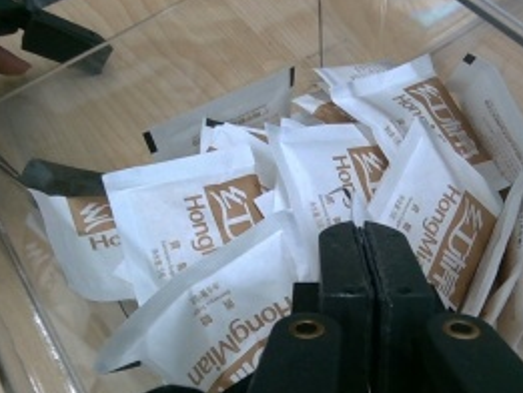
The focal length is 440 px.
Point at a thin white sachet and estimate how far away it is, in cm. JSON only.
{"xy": [183, 199], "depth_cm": 14.4}
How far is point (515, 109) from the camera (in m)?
0.14
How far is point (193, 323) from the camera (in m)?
0.12
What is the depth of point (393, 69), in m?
0.18
